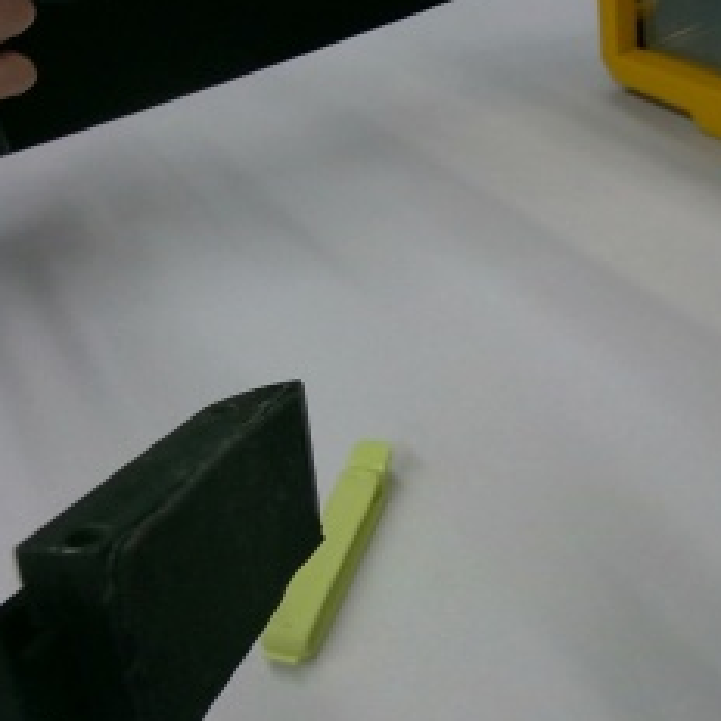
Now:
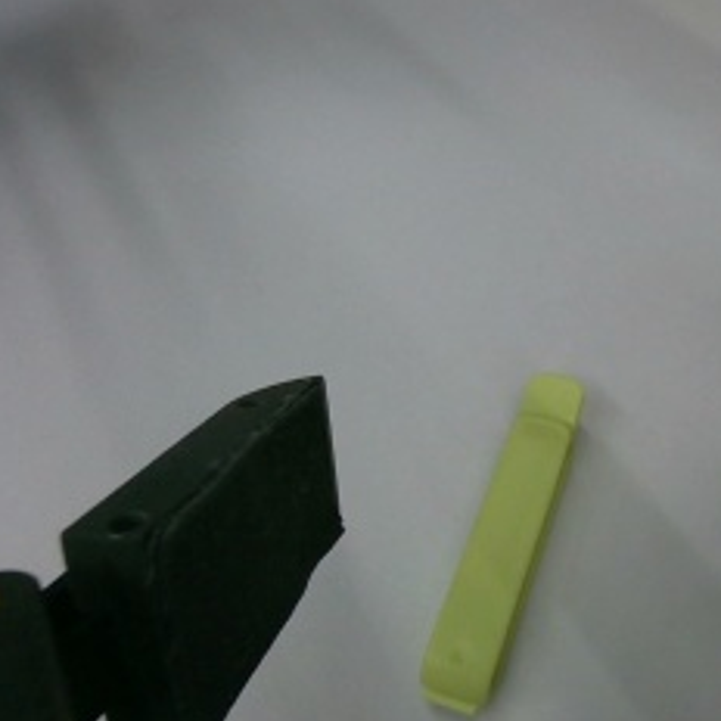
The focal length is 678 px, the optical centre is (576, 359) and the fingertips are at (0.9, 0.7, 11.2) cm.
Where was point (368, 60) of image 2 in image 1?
[272, 242]
